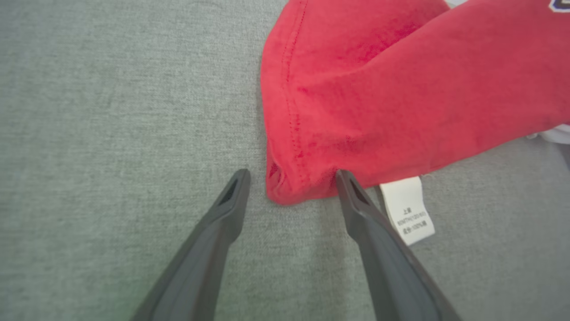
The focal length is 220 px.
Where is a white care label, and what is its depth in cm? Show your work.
Position in the image: (408, 209)
Endpoints: (398, 180), (416, 242)
Size in pixels = √((416 − 398)² + (242 − 180)²) = 65 px
Physical size ≈ 3.0 cm
Distance = focal length × physical size / size in pixels = 220 × 3.0 / 65 = 10.2 cm
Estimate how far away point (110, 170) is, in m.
0.086
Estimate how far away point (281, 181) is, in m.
0.095
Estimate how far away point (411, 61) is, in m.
0.122
